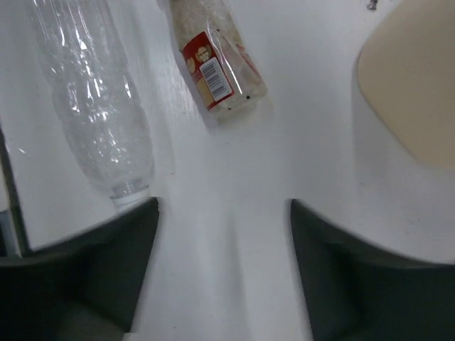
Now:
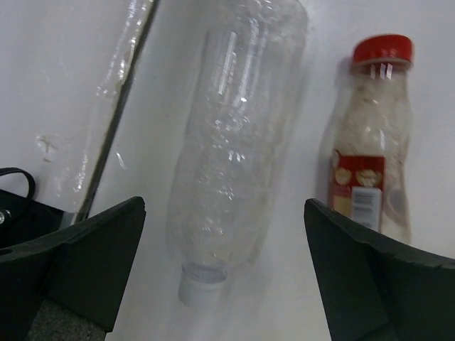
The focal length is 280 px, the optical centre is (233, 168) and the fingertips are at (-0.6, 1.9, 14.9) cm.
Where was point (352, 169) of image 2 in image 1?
[192, 55]
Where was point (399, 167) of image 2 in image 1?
[218, 33]
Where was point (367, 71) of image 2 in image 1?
out of view
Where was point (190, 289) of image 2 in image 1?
[123, 206]
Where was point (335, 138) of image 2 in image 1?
[175, 42]
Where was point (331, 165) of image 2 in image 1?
[185, 65]
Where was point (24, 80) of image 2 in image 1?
out of view
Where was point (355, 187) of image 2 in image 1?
[200, 66]
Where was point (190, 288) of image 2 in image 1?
[122, 205]
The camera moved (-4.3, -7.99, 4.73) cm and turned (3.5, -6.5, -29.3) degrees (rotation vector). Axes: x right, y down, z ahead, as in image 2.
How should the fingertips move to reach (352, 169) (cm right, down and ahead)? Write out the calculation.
Same point in image 1: (192, 55)
Lens distortion: small
With the camera's turn undone = (192, 55) rotated by (-3.5, 6.5, 29.3) degrees = (278, 76)
Disparity in y = 76 - 169 = -93 px
Pixels from centre = 76 - 168 = -92 px
Depth = (focal length * move down - pixels from centre * move ahead) / disparity = (280 * (-7.99) - (-92) * 4.73) / (-93) = (-2237.2 - (-435.16)) / (-93) = -1802.04 / (-93) = 19.4 cm
Right of the camera = (x - centre x) * depth / focal length = (352 - 233) * 19.4 / 280 = 8.2 cm
Down from the camera = (y - centre y) * depth / focal length = (169 - 168) * 19.4 / 280 = 0.1 cm
Offset = (right, down, depth) - fingertips = (8.2, 0.1, 19.4) - (-0.6, 1.9, 14.9) = (8.8, -1.8, 4.5) cm
Between the fingers? no
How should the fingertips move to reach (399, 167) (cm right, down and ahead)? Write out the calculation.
Same point in image 1: (218, 33)
Lens distortion: small
With the camera's turn undone = (218, 33) rotated by (-3.5, 6.5, 29.3) degrees = (311, 69)
Disparity in y = 69 - 167 = -98 px
Pixels from centre = 69 - 168 = -99 px
Depth = (focal length * move down - pixels from centre * move ahead) / disparity = (280 * (-7.99) - (-99) * 4.73) / (-98) = (-2237.2 - (-468.27)) / (-98) = -1768.93 / (-98) = 18.1 cm
Right of the camera = (x - centre x) * depth / focal length = (399 - 233) * 18.1 / 280 = 10.7 cm
Down from the camera = (y - centre y) * depth / focal length = (167 - 168) * 18.1 / 280 = -0.1 cm
Offset = (right, down, depth) - fingertips = (10.7, -0.1, 18.1) - (-0.6, 1.9, 14.9) = (11.3, -2.0, 3.2) cm
Between the fingers? no
